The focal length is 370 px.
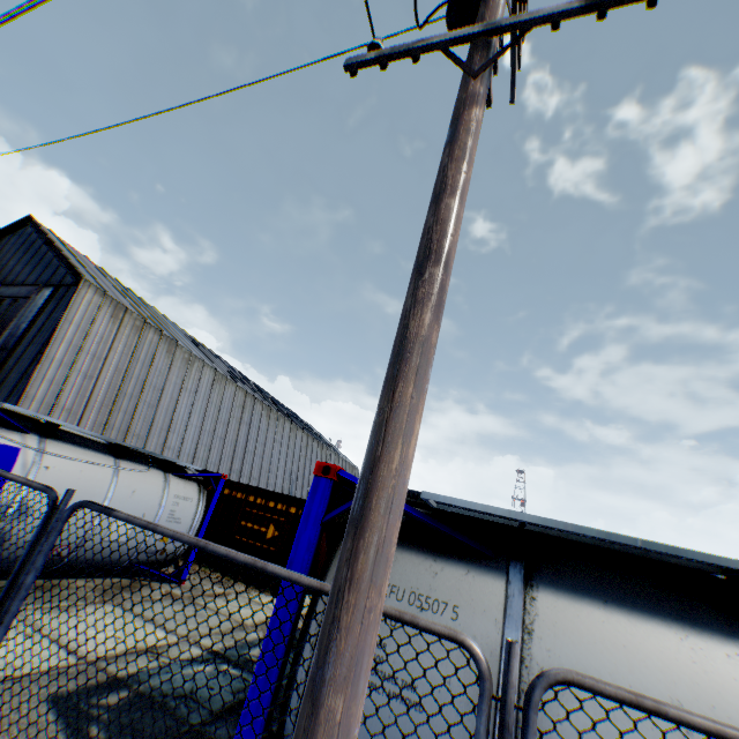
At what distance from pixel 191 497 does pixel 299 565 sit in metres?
8.61

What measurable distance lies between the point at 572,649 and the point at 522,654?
327 mm

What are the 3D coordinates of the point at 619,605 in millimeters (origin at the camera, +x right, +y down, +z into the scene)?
(1796, 1696, 2654)

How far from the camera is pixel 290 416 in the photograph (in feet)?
155

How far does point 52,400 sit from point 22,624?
1714 cm

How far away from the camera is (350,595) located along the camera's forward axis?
52.7 inches

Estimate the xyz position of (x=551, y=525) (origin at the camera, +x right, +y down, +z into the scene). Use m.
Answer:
(1.42, 1.22, 2.88)

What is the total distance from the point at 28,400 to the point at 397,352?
2303cm

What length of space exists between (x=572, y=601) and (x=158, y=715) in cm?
494

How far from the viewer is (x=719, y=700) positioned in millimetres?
2195

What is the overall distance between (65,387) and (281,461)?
22.2 m

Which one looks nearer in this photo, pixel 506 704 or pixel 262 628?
pixel 506 704

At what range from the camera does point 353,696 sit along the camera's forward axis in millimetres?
1237

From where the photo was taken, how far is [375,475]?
59.6 inches

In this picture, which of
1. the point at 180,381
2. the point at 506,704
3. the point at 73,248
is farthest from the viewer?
the point at 73,248

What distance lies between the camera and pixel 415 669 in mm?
2631

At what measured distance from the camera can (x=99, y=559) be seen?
831 centimetres

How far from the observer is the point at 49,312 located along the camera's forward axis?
2108 centimetres

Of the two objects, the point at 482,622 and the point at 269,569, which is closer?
the point at 269,569

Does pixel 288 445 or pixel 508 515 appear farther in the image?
pixel 288 445

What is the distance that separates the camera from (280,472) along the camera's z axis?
38.2 meters

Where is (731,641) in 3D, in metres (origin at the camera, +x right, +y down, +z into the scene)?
(2.35, 1.76, 2.40)

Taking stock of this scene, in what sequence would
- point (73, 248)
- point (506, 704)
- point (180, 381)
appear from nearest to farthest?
point (506, 704) < point (180, 381) < point (73, 248)
